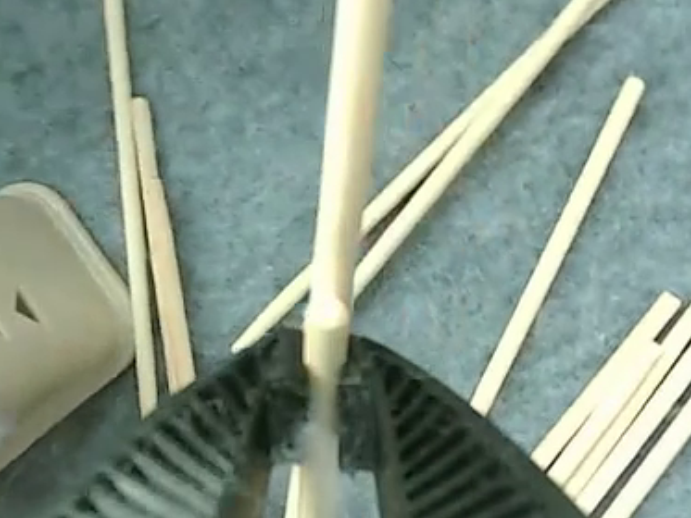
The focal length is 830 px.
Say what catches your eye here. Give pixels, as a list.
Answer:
- held chopstick [364,34]

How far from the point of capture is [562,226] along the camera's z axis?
9.14 inches

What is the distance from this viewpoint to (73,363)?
24.6 centimetres

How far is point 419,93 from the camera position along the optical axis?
9.58 inches

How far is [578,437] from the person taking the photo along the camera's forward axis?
23.7cm

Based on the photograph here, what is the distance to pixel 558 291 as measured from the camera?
237 mm

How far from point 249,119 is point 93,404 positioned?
109mm

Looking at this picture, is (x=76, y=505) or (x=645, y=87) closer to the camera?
(x=76, y=505)

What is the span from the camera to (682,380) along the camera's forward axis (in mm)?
227

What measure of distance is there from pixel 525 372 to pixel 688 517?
0.190 feet

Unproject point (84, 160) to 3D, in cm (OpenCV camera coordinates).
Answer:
(-8.6, -3.3, 27.8)

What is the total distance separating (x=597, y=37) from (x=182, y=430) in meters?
0.173

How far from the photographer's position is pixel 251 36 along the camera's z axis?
0.257m

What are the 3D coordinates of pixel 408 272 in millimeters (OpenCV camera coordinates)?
(19, 4, 249)

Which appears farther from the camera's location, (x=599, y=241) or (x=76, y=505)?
(x=599, y=241)

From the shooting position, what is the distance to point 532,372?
0.794 ft

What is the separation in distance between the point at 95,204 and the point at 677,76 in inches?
7.27

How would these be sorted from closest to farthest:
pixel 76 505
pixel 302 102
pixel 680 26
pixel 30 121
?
pixel 76 505 < pixel 680 26 < pixel 302 102 < pixel 30 121
